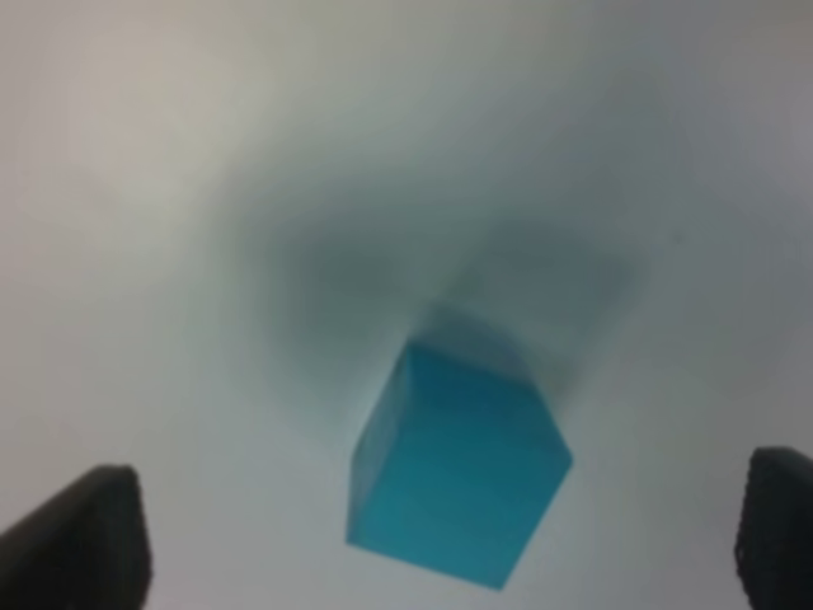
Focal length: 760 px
Q: Determine how far the end effector tips are from the blue cube at pixel (461,464).
A: 0.042 meters
B: 0.005 meters
C: 0.021 meters
D: 0.011 meters
A: A
